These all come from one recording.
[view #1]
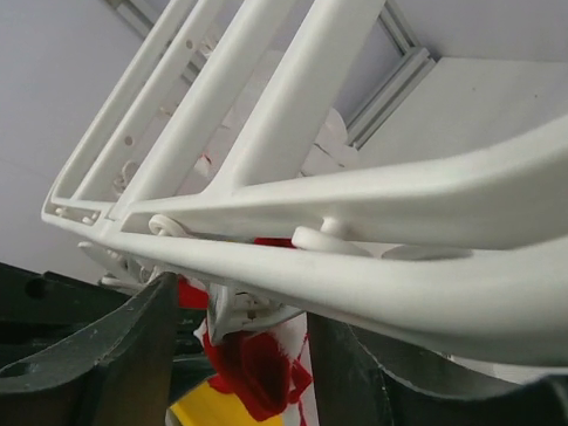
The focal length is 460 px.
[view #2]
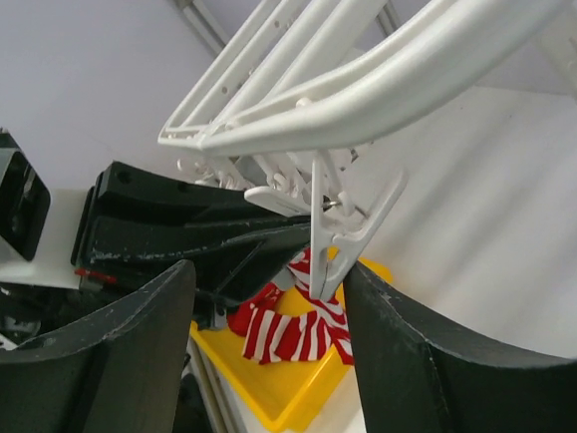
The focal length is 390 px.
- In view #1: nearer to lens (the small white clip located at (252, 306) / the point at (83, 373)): The point at (83, 373).
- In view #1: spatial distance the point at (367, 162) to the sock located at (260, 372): 65.4 cm.
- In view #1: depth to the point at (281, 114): 14.0 cm.
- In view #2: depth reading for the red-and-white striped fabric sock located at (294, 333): 59.4 cm.
